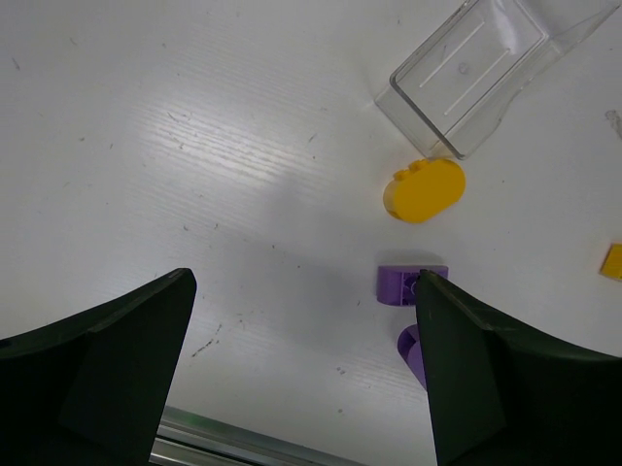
Euclidean the point at (428, 303)–the point at (331, 377) (centimetres)	25.6
distance from camera to the point at (514, 28) (centimetres)	32.5
the point at (80, 407) or the point at (331, 377) in front	point at (80, 407)
